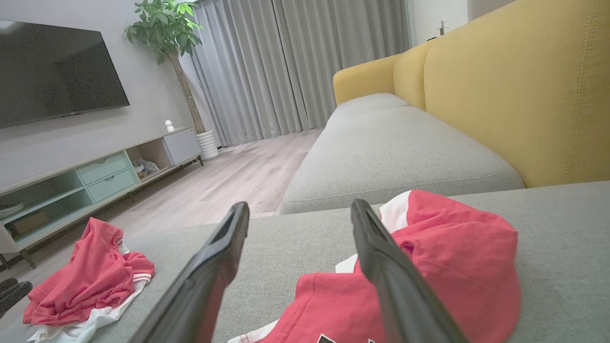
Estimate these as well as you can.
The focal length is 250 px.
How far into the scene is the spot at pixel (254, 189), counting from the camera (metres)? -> 1.84m
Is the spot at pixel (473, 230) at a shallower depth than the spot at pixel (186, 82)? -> Yep
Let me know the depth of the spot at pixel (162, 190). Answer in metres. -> 2.46m
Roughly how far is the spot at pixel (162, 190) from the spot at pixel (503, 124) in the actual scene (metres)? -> 2.66m
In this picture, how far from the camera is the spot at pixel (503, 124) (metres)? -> 0.63m
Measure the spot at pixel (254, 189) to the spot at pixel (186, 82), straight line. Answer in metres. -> 2.26m
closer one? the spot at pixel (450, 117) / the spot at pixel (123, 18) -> The spot at pixel (450, 117)
